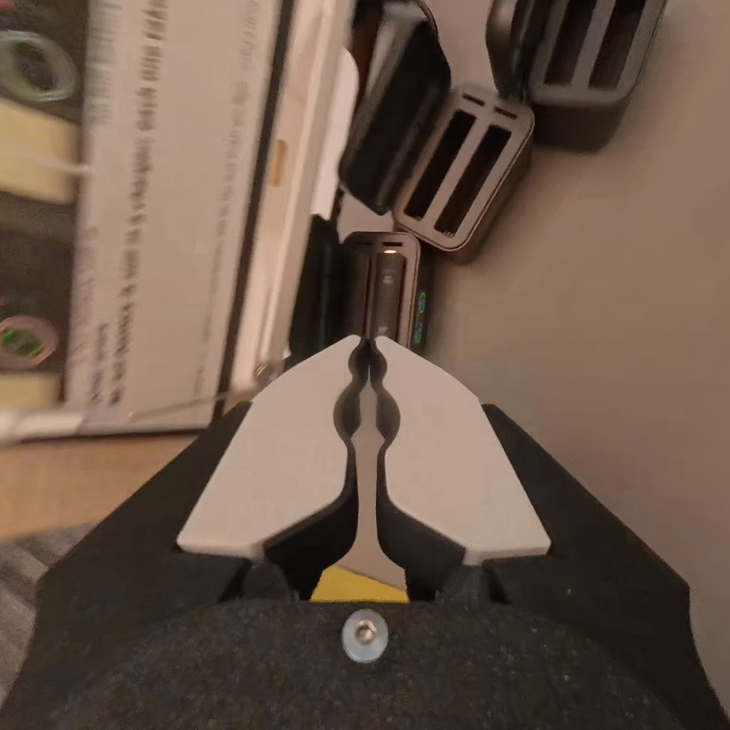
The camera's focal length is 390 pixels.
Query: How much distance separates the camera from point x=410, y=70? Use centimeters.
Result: The camera is 17.7cm from point x=410, y=70.
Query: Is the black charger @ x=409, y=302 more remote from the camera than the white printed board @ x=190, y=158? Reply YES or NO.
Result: YES
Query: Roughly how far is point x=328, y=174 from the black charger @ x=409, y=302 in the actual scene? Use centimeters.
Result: roughly 12.7cm
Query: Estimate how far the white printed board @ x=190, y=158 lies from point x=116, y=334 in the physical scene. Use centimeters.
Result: Straight line: 7.4cm.
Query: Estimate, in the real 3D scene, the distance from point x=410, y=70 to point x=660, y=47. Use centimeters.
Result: ~14.1cm
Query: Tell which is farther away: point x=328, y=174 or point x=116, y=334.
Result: Point x=328, y=174 is further away.
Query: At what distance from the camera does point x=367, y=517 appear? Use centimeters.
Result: The camera is 28.7cm from point x=367, y=517.
